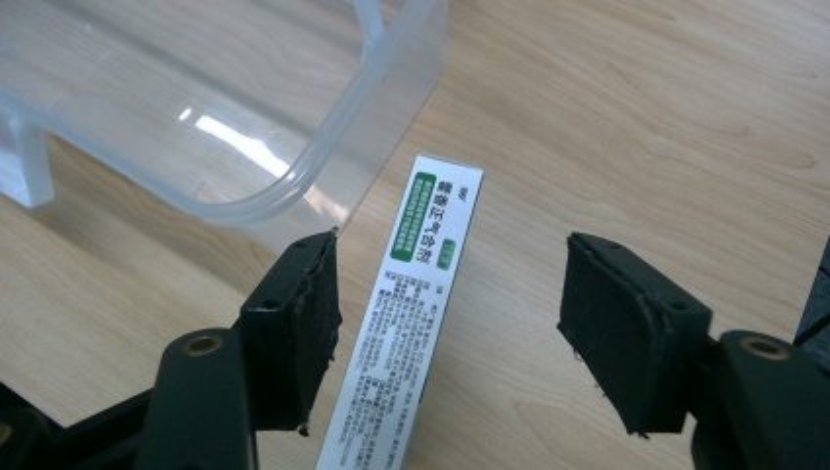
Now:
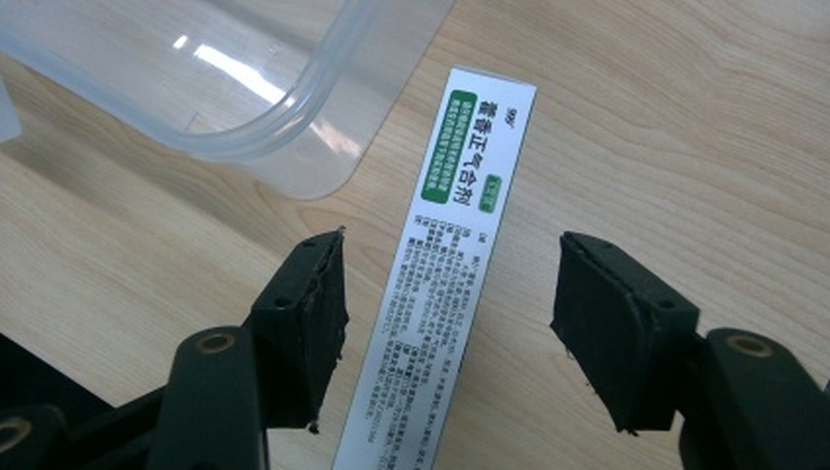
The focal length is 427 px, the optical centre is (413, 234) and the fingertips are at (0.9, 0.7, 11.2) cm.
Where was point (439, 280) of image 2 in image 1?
[403, 324]
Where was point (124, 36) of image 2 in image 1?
[145, 117]
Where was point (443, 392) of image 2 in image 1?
[405, 421]
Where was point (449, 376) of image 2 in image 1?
[410, 407]
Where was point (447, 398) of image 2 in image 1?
[409, 427]
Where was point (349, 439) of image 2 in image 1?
[324, 462]
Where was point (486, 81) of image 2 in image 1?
[444, 166]
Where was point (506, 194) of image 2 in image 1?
[459, 255]
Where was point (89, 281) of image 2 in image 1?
[91, 331]
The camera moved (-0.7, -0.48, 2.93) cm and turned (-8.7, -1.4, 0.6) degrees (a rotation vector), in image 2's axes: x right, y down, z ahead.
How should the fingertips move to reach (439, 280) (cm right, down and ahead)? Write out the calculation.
In image 1: (403, 324)
Lens distortion: small
With the camera's turn undone = (403, 324) rotated by (8.7, 1.4, -0.6) degrees = (414, 258)
Shift in x = 414 − 439 = -25 px
Pixels from centre = 414 − 413 = 1 px
Depth = (focal length × move right − pixels from centre × move ahead) ÷ shift = (427 × (-0.7) − 1 × 2.93) ÷ (-25) = (-298.9 − 2.93) ÷ (-25) = -301.83 ÷ (-25) = 12.1 cm
Right of the camera = (x − centre x) × depth ÷ focal length = (439 − 413) × 12.1 ÷ 427 = 0.7 cm
Down from the camera = (y − centre y) × depth ÷ focal length = (280 − 234) × 12.1 ÷ 427 = 1.3 cm
Offset = (right, down, depth) − fingertips = (0.7, 1.3, 12.1) − (0.9, 0.7, 11.2) = (-0.2, 0.6, 0.9) cm
If I closed now, would that point be between the fingertips? maybe
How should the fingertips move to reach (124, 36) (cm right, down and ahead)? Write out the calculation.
In image 1: (145, 117)
Lens distortion: small
With the camera's turn undone = (145, 117) rotated by (8.7, 1.4, -0.6) degrees = (144, 49)
Shift in x = 144 − 124 = 20 px
Pixels from centre = 144 − 413 = -269 px
Depth = (focal length × move right − pixels from centre × move ahead) ÷ shift = (427 × (-0.7) − (-269) × 2.93) ÷ 20 = (-298.9 − (-788.17)) ÷ 20 = 489.27 ÷ 20 = 24.5 cm
Right of the camera ≈ -16.8 cm
Down from the camera ≈ -11.5 cm
Offset = (right, down, depth) − fingertips = (-16.8, -11.5, 24.5) − (0.9, 0.7, 11.2) = (-17.7, -12.2, 13.3) cm
If I closed now, would that point be between the fingertips? no
